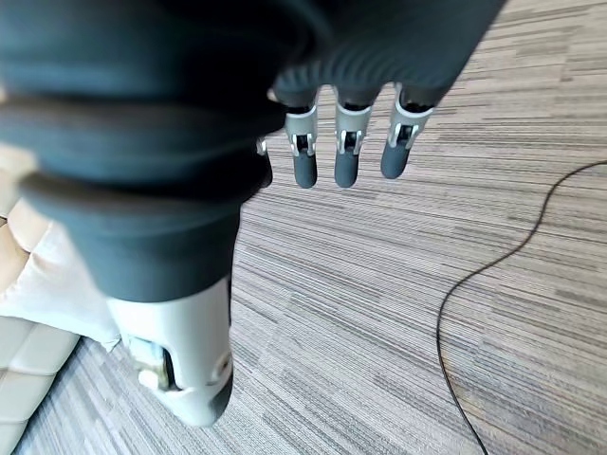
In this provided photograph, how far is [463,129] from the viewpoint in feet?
2.499

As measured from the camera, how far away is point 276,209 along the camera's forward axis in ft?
3.210

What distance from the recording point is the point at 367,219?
2.592ft

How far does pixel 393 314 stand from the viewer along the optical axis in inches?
25.71

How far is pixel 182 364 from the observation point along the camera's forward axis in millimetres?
69

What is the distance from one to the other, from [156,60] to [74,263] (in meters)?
1.241

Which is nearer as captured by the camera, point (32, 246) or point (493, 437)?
point (493, 437)

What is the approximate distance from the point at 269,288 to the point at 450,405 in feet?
1.615

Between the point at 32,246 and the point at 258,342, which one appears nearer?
the point at 258,342

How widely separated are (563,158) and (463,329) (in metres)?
0.410

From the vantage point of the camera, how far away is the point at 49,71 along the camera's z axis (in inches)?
1.51

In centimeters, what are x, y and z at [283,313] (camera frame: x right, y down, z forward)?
(-1.9, 19.2, 79.6)

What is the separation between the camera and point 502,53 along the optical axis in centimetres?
79.7

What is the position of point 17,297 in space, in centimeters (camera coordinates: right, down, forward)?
(-88.3, 18.2, 96.7)

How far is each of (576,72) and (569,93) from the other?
0.203ft

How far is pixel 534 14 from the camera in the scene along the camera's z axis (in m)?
0.796

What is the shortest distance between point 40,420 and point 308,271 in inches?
46.54

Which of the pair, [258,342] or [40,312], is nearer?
[258,342]

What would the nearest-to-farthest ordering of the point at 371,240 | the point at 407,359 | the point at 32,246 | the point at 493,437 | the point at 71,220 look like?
1. the point at 71,220
2. the point at 493,437
3. the point at 407,359
4. the point at 371,240
5. the point at 32,246

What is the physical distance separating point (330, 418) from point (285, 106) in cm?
68.8

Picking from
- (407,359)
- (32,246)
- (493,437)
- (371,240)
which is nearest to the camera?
(493,437)

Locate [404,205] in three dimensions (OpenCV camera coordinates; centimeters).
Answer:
(28.7, -9.0, 75.4)

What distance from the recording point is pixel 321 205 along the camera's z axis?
0.893 metres
